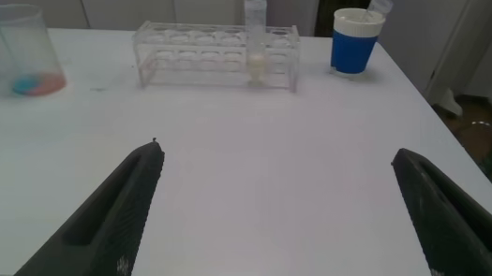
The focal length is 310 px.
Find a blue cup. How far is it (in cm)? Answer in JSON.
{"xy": [358, 26], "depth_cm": 44.7}
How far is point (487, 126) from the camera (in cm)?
156.1
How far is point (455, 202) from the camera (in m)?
0.09
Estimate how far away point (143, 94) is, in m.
0.45
